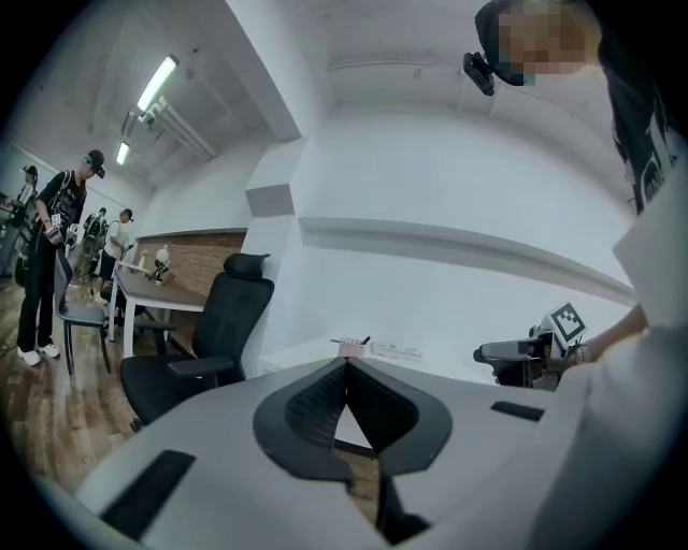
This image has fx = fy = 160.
### The point at (x=239, y=321) nearer to the lens than the point at (x=317, y=243)?
Yes

### Please give distance of the point at (x=239, y=321) from the point at (x=196, y=324).
18.7 inches

### How far does the point at (x=385, y=206) lie from the point of view of this shot?
36.1 inches

